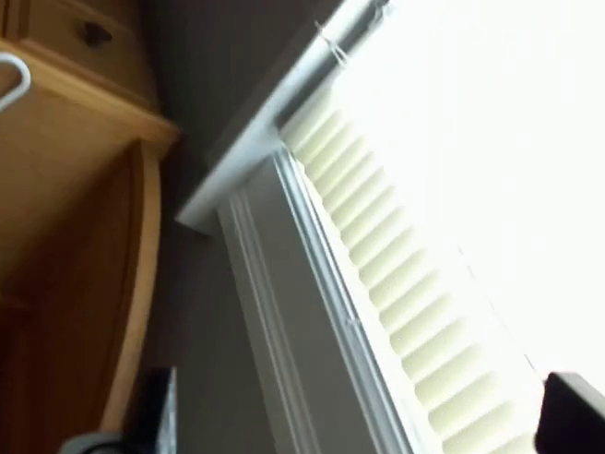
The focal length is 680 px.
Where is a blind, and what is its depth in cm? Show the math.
Location: (468, 388)
Edge pixels: (382, 368), (492, 311)
Size in the image = sqrt((492 - 382)**2 + (368 - 311)**2) = 124 px
True size ~ 7.8 cm
Depth = focal length * true size / size in the image = 680 * 7.8 / 124 = 42.8 cm
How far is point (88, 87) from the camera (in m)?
0.635
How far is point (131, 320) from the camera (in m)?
0.574
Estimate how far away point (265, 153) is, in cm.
61.7
